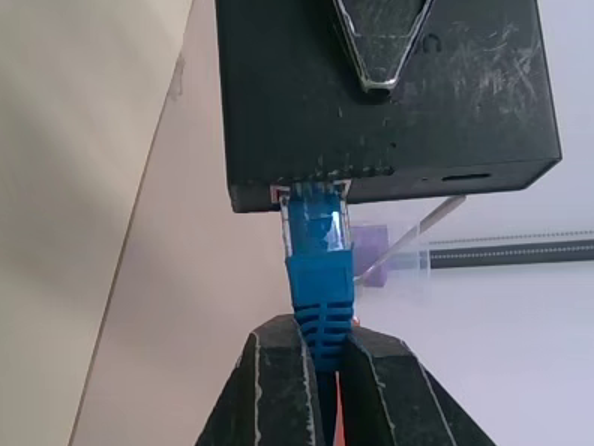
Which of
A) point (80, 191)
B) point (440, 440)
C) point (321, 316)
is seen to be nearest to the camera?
point (440, 440)

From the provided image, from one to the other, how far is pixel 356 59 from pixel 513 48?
2.9cm

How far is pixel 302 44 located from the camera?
103mm

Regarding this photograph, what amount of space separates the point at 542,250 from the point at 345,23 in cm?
77.1

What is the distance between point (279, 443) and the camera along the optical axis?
0.198 ft

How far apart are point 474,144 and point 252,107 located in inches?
1.51

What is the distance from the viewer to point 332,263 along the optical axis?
0.318ft

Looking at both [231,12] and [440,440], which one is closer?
[440,440]

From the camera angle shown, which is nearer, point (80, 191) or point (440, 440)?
point (440, 440)

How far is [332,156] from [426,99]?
19 millimetres

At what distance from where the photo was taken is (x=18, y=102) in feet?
0.659

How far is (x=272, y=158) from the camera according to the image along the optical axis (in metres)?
0.099

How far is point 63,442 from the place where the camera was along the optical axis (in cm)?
20.0

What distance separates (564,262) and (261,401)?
0.809 metres

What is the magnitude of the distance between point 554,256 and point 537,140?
75.7 centimetres

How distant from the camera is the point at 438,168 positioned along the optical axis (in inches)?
4.01

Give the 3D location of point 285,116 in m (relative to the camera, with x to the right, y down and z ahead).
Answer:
(-0.002, -0.018, 0.101)

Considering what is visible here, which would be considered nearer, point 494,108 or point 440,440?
point 440,440

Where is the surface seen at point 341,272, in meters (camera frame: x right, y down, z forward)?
(0.007, 0.008, 0.096)

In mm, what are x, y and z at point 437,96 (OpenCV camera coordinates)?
(24, -21, 103)

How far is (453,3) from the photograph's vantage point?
0.339ft

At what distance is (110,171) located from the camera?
25.2cm

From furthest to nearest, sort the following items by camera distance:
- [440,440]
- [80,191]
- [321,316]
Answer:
1. [80,191]
2. [321,316]
3. [440,440]
